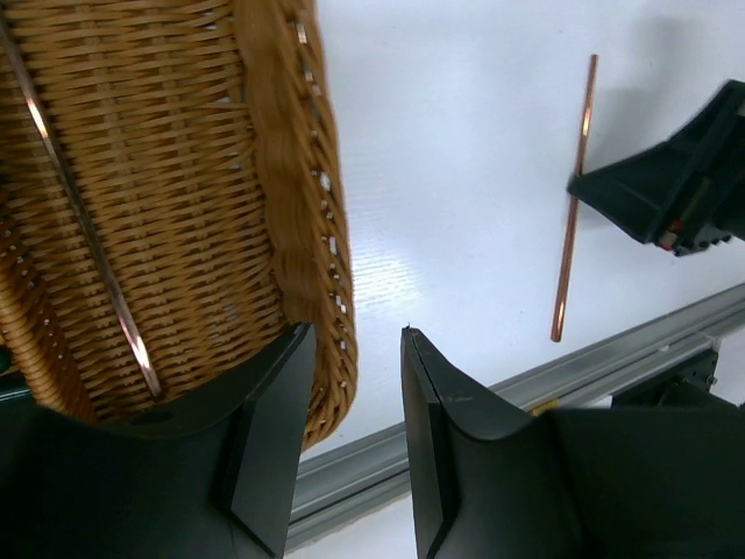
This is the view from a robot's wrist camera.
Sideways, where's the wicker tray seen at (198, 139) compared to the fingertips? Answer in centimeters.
left 7.7
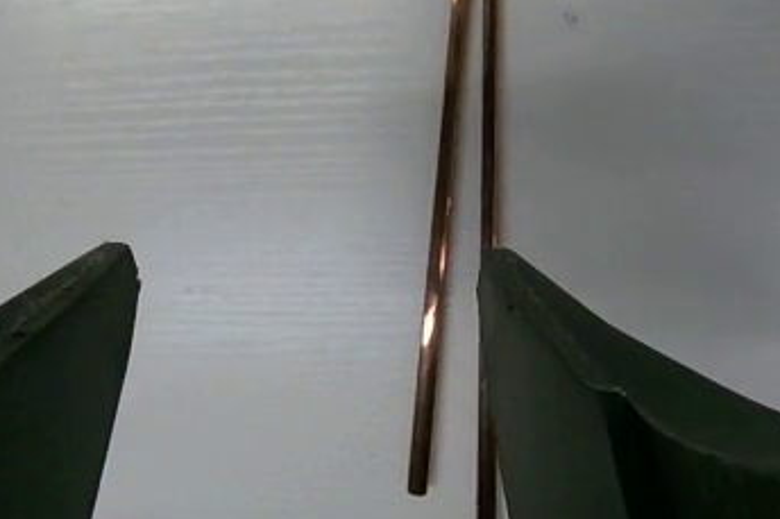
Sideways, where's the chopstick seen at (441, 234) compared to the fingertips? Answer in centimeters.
right 3.5
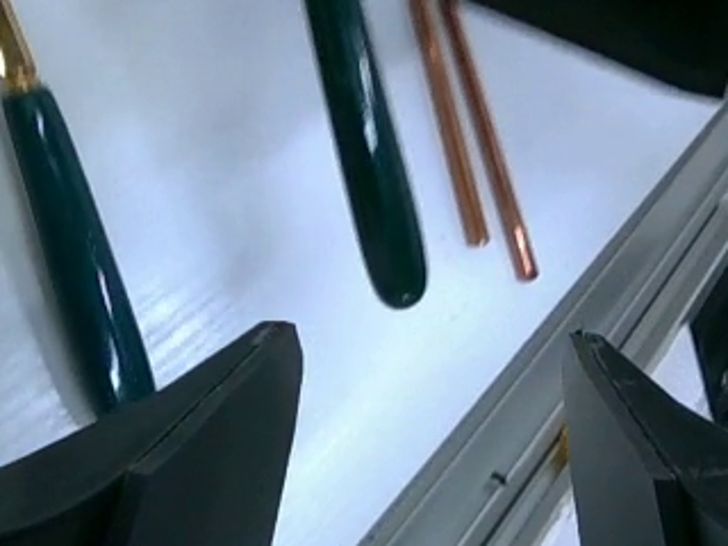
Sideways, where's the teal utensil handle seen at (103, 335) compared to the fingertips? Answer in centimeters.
left 7.6
